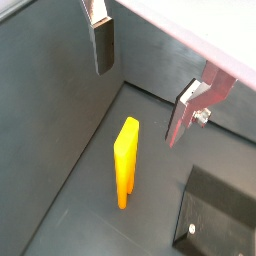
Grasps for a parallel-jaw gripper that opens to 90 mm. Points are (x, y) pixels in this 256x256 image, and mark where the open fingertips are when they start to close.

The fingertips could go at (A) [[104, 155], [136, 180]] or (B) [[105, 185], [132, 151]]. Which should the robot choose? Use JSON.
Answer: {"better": "A", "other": "finger_hits_object"}

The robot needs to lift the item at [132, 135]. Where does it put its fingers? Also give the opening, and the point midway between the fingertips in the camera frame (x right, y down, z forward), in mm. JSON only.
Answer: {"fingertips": [[113, 145], [140, 163]], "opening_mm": 39, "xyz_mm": [2, 23, 195]}

